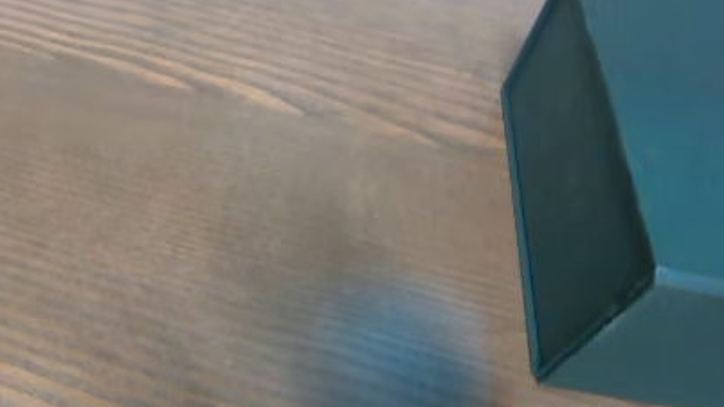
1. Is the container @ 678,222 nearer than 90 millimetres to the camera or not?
No.
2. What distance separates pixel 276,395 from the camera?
215 millimetres.
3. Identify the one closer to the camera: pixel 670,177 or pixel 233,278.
Pixel 670,177.
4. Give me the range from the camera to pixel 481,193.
304 millimetres.
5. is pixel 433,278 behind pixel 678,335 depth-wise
Yes.
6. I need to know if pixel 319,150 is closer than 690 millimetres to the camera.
Yes.
